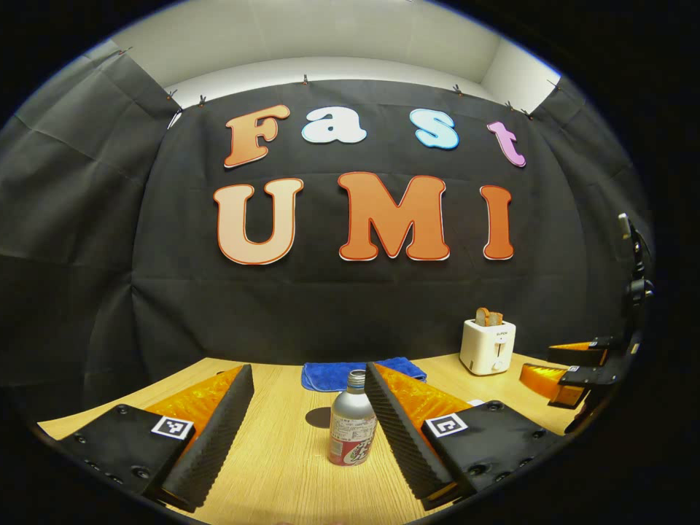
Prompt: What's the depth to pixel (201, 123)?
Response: 769 millimeters

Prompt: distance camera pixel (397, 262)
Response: 758 millimeters

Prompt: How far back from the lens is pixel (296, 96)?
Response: 831 millimeters

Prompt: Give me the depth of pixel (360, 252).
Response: 741 millimeters

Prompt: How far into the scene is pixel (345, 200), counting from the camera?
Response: 753 millimeters

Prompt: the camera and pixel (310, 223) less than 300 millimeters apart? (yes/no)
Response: No

